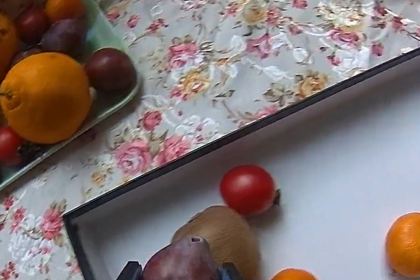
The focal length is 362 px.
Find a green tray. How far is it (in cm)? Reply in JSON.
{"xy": [107, 108], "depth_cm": 28.5}
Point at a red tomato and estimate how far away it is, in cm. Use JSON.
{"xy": [247, 189], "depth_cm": 22.5}
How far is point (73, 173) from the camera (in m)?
0.279
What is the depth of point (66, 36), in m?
0.280
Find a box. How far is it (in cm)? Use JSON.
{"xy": [344, 98], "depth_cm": 24.5}
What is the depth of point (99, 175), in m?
0.275
